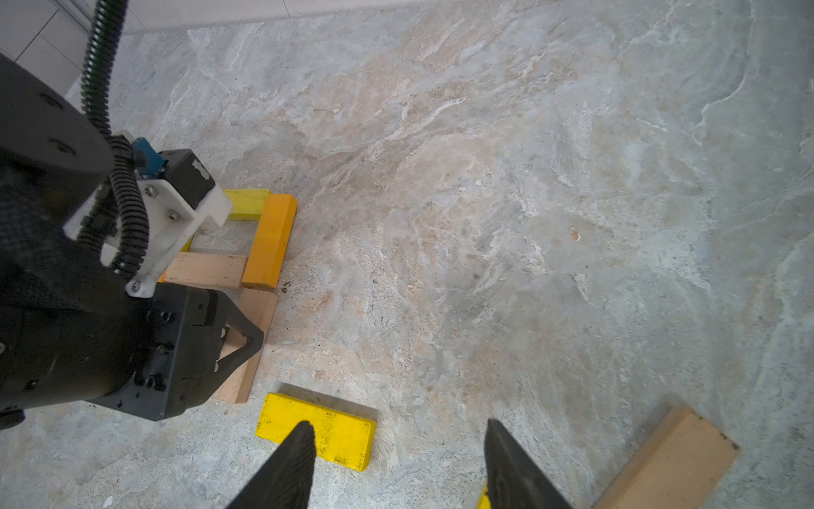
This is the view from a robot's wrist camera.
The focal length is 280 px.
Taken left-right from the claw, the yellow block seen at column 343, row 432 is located 3.9 cm to the left.
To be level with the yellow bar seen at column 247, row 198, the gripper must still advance 24.6 cm.
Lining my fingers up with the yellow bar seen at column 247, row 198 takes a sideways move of 16.3 cm to the left.
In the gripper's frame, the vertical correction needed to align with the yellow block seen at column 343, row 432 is 10.8 cm down.
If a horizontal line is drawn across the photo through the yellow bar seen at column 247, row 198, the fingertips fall below it.
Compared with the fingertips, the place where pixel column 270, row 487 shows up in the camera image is lower.
